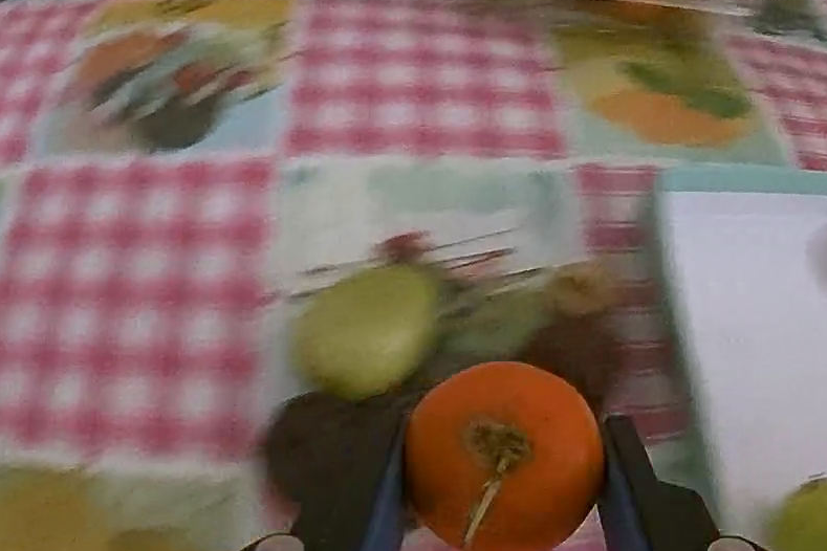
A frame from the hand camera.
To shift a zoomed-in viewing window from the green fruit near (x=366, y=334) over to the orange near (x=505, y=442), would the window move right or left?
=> right
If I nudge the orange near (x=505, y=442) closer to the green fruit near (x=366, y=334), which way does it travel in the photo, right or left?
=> left
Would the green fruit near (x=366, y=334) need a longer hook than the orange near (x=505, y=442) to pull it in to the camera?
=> yes
